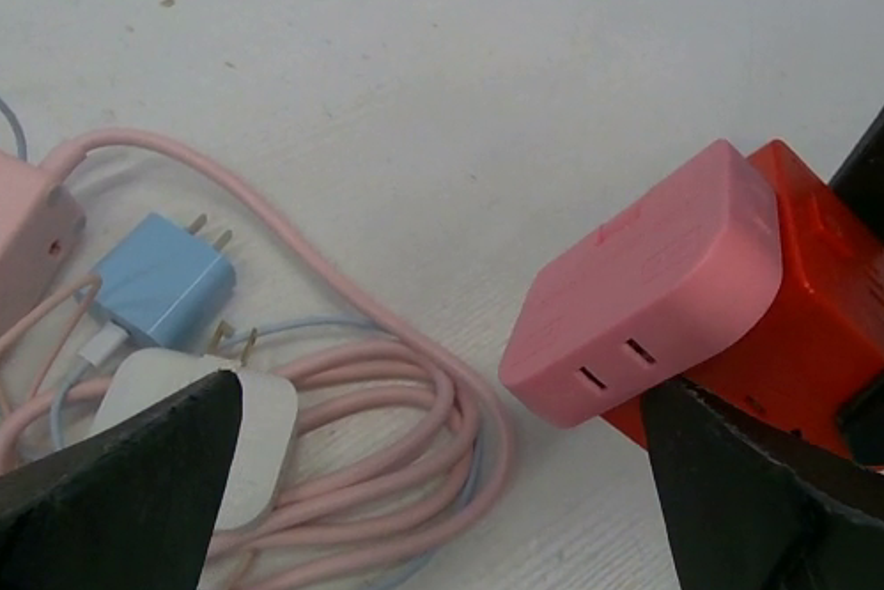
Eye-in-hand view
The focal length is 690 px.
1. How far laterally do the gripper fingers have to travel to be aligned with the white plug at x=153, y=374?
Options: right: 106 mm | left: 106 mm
left: 106 mm
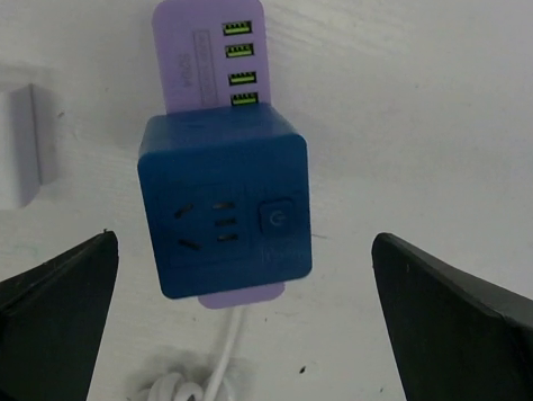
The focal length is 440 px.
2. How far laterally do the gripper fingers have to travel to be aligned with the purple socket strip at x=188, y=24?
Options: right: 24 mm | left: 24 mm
left: 24 mm
